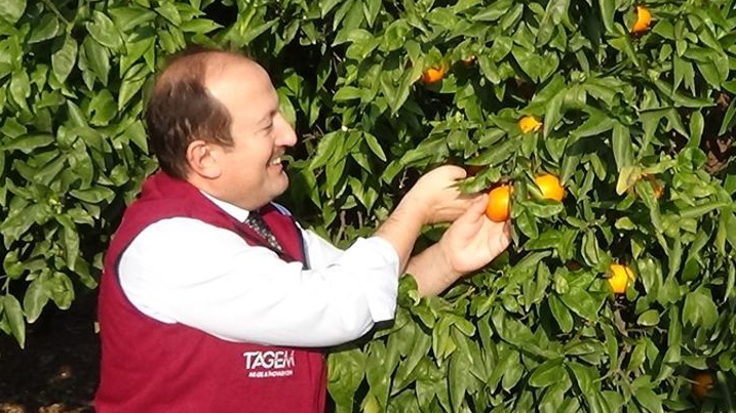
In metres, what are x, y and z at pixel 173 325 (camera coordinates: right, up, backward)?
(-0.33, -0.20, -2.15)

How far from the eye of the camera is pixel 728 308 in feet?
7.24

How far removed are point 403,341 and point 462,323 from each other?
13 centimetres

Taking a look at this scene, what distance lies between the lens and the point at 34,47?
93.6 inches

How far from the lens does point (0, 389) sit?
512cm

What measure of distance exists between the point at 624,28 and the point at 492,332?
0.59 m

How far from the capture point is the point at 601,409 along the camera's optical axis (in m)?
2.18

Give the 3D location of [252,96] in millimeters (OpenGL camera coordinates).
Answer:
(-198, 188, -2168)

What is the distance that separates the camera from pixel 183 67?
219 cm

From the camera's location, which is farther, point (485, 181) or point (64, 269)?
point (64, 269)

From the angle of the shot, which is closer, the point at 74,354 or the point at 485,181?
the point at 485,181

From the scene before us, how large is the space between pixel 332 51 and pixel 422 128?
278 millimetres

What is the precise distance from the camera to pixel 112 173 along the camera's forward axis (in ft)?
7.87

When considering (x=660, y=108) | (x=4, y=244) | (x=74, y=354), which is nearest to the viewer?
(x=660, y=108)

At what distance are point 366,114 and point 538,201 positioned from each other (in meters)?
0.40

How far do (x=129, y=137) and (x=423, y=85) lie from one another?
0.55 metres

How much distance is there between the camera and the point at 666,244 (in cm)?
212

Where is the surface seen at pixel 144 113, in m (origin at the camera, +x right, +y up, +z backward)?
(-0.41, 0.17, -2.34)

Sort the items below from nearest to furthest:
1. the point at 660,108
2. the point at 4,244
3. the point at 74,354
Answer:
the point at 660,108 < the point at 4,244 < the point at 74,354

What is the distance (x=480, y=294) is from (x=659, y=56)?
53cm

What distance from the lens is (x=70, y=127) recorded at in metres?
2.37

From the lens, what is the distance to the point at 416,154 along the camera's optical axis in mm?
2249
